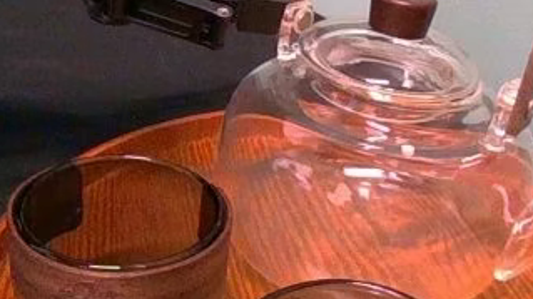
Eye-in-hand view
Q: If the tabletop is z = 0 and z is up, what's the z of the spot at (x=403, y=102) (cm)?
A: around 9.3cm
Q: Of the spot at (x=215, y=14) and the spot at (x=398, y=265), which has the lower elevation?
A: the spot at (x=398, y=265)
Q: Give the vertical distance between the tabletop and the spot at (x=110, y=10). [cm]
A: around 10.5cm
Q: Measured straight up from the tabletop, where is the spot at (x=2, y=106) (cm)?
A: around 0.0cm
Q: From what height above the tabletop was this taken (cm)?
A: around 19.1cm
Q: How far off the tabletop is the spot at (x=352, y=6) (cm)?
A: around 1.7cm
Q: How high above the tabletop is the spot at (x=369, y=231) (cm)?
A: around 5.0cm
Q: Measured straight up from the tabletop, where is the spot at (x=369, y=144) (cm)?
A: around 7.9cm
